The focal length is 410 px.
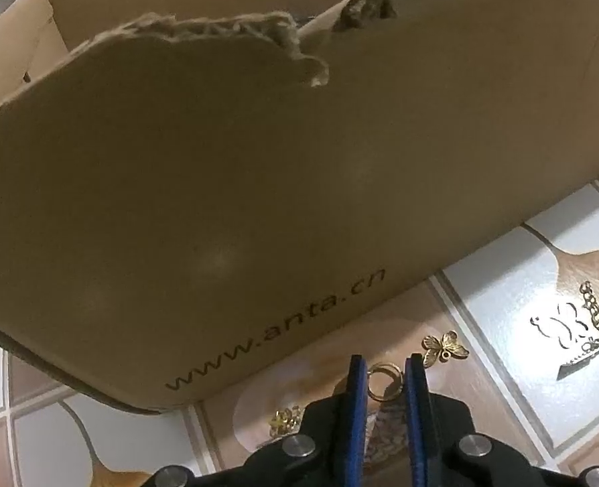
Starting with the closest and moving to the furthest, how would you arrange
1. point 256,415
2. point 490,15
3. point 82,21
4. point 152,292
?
point 490,15
point 152,292
point 256,415
point 82,21

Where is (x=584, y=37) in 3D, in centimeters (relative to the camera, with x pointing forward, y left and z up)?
(7.5, -6.7, 5.4)

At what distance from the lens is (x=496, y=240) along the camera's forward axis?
0.145 metres

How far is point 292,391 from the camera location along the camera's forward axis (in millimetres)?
128

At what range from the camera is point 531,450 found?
99mm

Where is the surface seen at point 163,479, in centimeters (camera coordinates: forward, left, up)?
(6.9, 2.9, -4.5)

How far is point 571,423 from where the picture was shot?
0.326ft

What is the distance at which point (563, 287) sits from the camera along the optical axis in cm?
12.7

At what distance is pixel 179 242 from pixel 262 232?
0.056 feet

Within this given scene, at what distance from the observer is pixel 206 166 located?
65 mm

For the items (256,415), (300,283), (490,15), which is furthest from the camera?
(256,415)

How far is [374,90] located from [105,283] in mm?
61

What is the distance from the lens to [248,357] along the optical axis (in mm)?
123

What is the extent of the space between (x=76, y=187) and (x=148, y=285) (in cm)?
2.9

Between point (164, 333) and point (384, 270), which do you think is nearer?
point (164, 333)

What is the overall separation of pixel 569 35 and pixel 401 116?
0.050 metres

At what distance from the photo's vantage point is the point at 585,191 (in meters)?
0.150

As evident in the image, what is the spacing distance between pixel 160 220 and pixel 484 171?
0.273ft

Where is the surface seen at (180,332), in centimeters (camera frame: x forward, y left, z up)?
(9.7, 3.0, -2.1)

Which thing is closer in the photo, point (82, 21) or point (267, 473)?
point (267, 473)

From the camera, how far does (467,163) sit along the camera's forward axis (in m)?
0.097

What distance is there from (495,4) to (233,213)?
6.2 centimetres

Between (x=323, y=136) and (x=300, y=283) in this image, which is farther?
(x=300, y=283)
